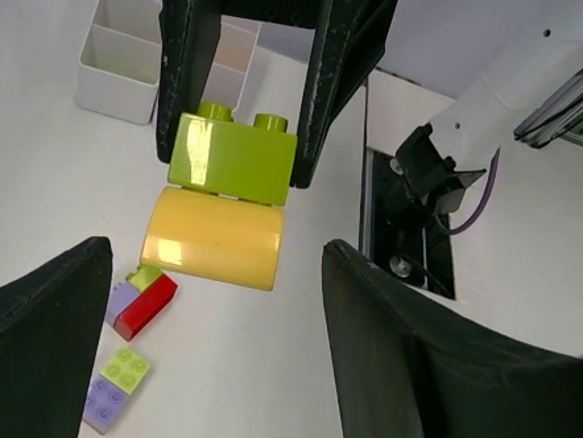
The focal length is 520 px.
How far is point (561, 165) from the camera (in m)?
0.844
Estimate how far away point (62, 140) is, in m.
0.593
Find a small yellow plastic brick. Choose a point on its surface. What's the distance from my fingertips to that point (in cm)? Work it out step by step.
Where the fingertips would meet: pixel (213, 248), depth ≈ 14.9 cm
Small yellow plastic brick: pixel (127, 367), depth ≈ 44.1 cm
Forward = object depth − fingertip depth = 44.1 − 14.9 = 29.2 cm
Right of the fingertips ≈ -8.5 cm
Down from the fingertips ≈ 13.5 cm
Total distance = √(forward² + right² + down²) = √(29.2² + (-8.5)² + 13.5²) = 33.3 cm
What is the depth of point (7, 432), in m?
0.082
